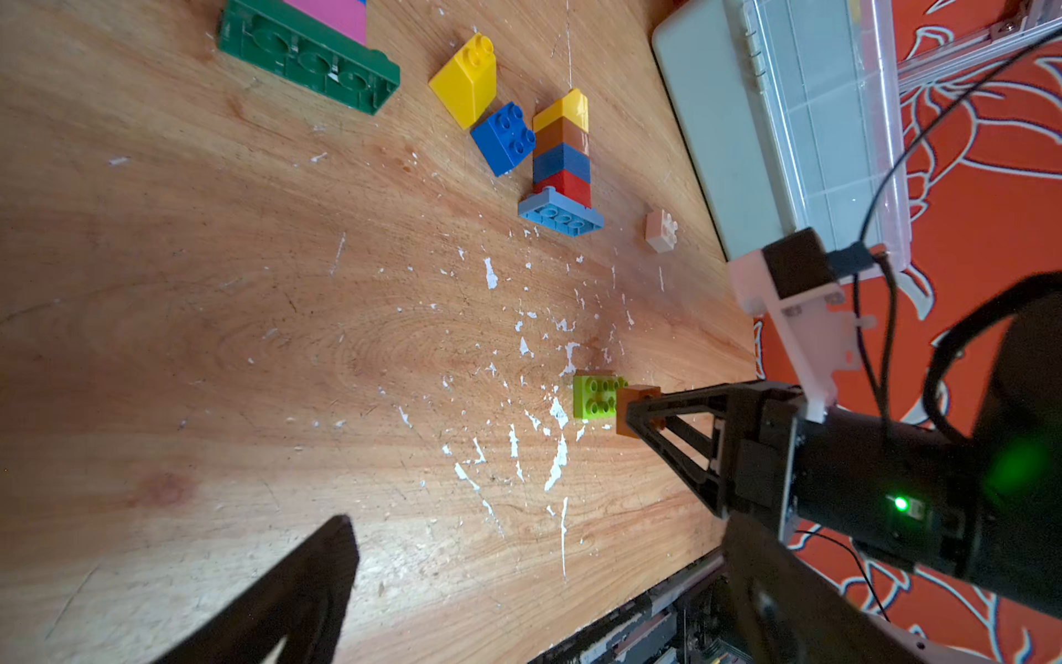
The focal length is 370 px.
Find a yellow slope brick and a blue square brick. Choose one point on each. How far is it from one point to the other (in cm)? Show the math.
Yellow slope brick: at (462, 84), depth ~ 21.6 cm
Blue square brick: at (562, 157), depth ~ 26.6 cm
Gap in the image plane ~ 6.5 cm
Depth gap = 26.6 - 21.6 = 5.0 cm
Total distance = sqrt(gap in the image plane**2 + depth gap**2) = sqrt(6.5**2 + 5.0**2) = 8.2 cm
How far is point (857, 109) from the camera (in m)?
0.40
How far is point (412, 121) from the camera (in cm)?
21.4
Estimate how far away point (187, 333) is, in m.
0.14
